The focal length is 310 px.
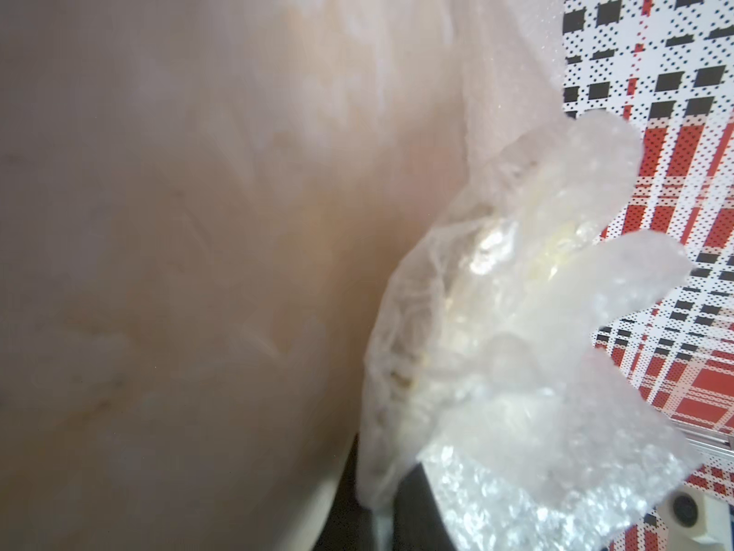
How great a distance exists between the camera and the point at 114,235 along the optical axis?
0.148 ft

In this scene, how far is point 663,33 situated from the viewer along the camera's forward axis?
0.319 metres

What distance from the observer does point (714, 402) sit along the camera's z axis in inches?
24.54

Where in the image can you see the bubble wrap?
(507, 344)

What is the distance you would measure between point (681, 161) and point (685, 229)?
112 mm

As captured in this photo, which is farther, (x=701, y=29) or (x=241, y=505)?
(x=701, y=29)

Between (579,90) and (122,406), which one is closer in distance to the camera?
(122,406)

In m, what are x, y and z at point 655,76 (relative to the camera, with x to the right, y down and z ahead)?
(0.341, -0.219, 0.346)

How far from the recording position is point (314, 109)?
0.069 meters

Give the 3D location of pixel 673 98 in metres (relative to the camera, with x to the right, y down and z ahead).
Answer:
(0.367, -0.199, 0.350)

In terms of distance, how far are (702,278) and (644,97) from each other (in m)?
0.312

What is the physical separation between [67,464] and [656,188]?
2.008 ft

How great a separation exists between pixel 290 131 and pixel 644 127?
51.6 centimetres

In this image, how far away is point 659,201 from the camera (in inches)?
17.05

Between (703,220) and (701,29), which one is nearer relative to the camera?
(701,29)

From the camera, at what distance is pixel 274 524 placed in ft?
0.248

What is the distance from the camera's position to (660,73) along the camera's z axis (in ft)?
1.119

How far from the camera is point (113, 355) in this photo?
0.047 m
